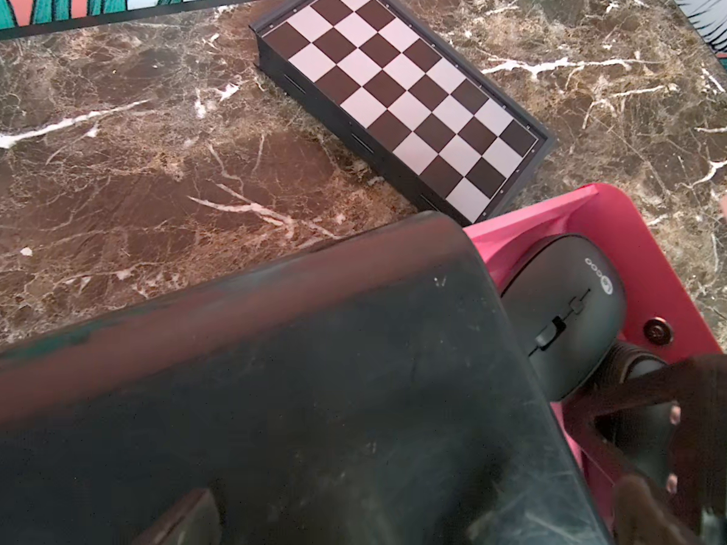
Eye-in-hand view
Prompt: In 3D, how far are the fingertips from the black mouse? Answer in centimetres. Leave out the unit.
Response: 13

